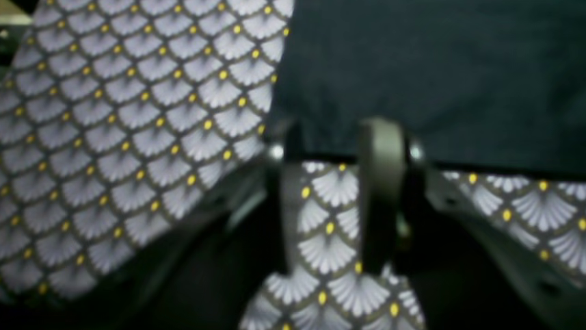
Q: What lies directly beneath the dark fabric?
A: The fan-patterned covering.
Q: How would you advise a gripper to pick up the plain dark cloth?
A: Pinch an edge gently and lift slowly.
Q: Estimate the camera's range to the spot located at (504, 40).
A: About 9.1 inches.
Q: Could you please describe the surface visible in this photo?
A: It is a surface covered with a grey and white fan-shaped pattern dotted with yellow.
